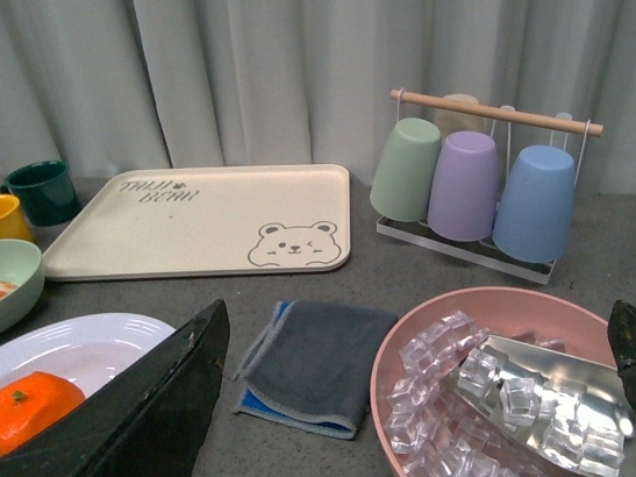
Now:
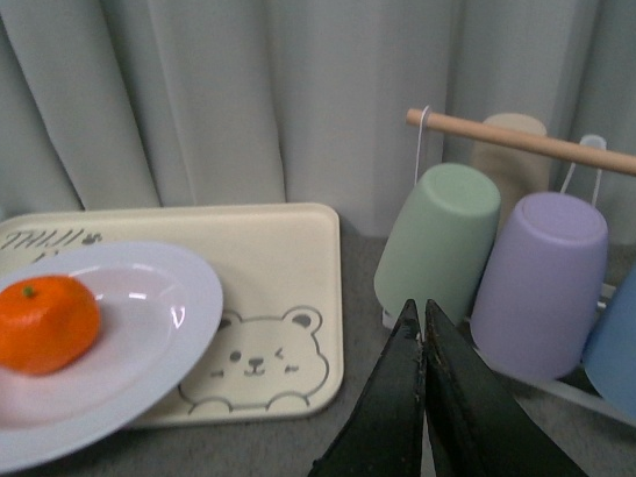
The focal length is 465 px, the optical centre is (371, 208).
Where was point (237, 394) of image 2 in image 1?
[284, 262]
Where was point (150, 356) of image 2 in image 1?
[229, 244]
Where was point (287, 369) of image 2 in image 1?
[315, 251]
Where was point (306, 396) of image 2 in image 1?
[327, 263]
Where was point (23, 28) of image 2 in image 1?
[154, 42]
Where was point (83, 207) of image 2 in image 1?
[171, 166]
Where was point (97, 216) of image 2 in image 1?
[181, 172]
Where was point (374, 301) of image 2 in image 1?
[371, 219]
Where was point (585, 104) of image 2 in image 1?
[519, 92]
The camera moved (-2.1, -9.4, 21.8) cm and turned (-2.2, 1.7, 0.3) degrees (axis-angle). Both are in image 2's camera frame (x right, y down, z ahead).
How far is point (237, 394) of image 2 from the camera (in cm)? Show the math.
In image 1: (284, 262)
Lens distortion: small
With the camera's turn undone = (284, 262) rotated by (2.2, -1.7, -0.3) degrees = (270, 245)
Shift in y = 245 - 394 = -149 px
Pixels from centre = 245 - 208 = 37 px
Depth = (focal length · move down - pixels from centre · move ahead) / shift = (465 · (-9.4) - 37 · 21.8) / (-149) = (-4371 - 806.6) / (-149) = -5177.6 / (-149) = 34.7 cm
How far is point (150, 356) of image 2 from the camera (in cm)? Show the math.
In image 1: (229, 244)
Lens distortion: small
With the camera's turn undone = (229, 244) rotated by (2.2, -1.7, -0.3) degrees = (214, 227)
Shift in y = 227 - 356 = -129 px
Pixels from centre = 227 - 208 = 19 px
Depth = (focal length · move down - pixels from centre · move ahead) / shift = (465 · (-9.4) - 19 · 21.8) / (-129) = (-4371 - 414.2) / (-129) = -4785.2 / (-129) = 37.1 cm
